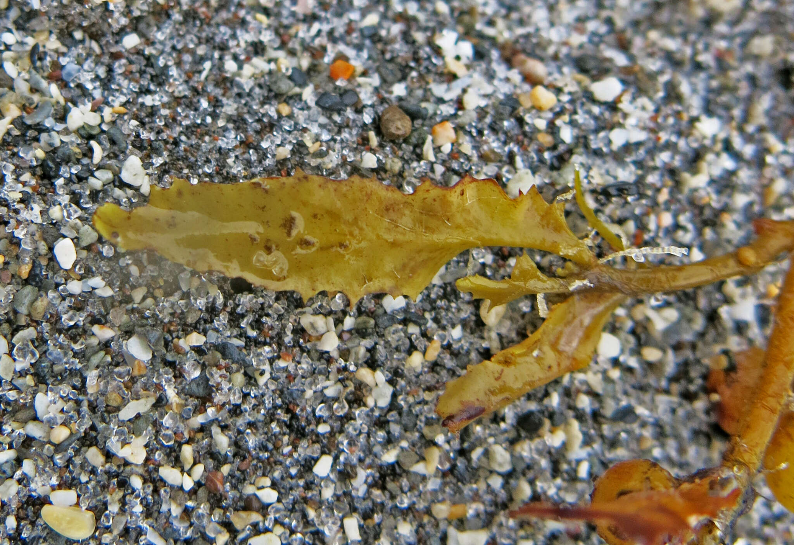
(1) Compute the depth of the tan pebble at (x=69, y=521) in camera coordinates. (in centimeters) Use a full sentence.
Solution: The distance between the lens and the tan pebble at (x=69, y=521) is 5.8 cm.
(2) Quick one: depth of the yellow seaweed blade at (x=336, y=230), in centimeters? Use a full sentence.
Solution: The yellow seaweed blade at (x=336, y=230) appears at a camera distance of 5.8 cm.
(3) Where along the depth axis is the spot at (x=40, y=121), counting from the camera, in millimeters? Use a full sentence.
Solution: In this image, the depth of the spot at (x=40, y=121) is roughly 62 mm.
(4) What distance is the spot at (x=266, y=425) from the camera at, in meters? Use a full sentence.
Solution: From the lens, the spot at (x=266, y=425) is about 0.062 m away.
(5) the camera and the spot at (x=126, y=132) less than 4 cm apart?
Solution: no
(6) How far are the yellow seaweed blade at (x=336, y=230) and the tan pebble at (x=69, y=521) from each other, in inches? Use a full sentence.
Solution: The yellow seaweed blade at (x=336, y=230) and the tan pebble at (x=69, y=521) are 1.1 in apart.
